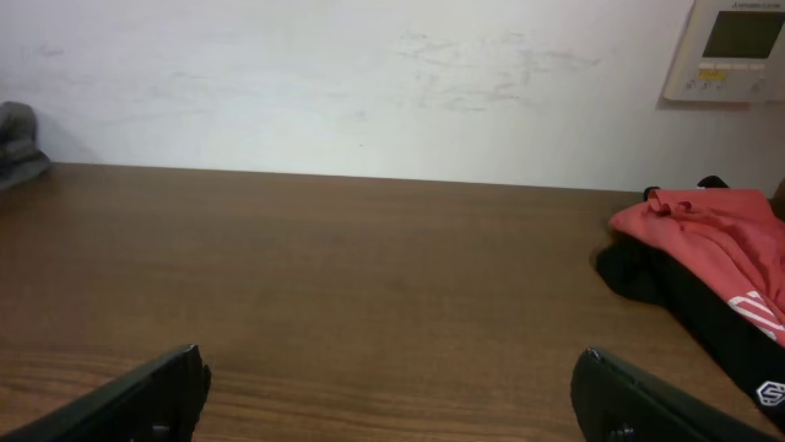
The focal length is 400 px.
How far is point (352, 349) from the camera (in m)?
0.321
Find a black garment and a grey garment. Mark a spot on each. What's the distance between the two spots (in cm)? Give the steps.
Black garment: at (644, 275), depth ≈ 39.9 cm
Grey garment: at (26, 161), depth ≈ 59.2 cm
Gap in the image plane ≈ 81.5 cm
Depth gap = 59.2 − 39.9 = 19.3 cm
Straight-line distance = √(gap in the image plane² + depth gap²) = √(81.5² + 19.3²) = 83.8 cm
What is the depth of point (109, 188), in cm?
57.4
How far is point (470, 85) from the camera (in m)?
0.556
